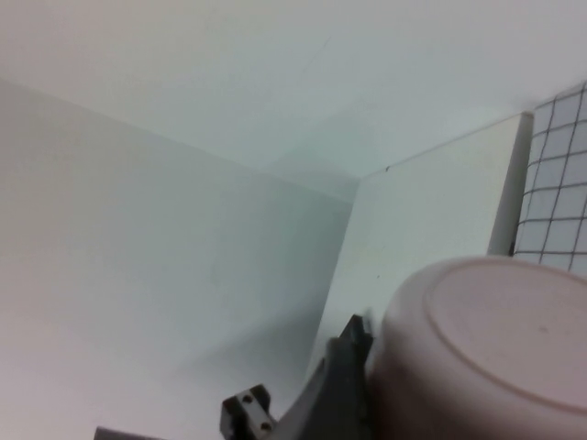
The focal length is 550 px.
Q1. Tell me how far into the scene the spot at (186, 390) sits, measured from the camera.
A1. 1.50 m

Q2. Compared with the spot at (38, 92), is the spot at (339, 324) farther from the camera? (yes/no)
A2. no

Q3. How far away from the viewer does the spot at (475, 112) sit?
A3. 0.88 m

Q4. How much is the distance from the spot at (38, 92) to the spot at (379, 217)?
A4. 0.97 m

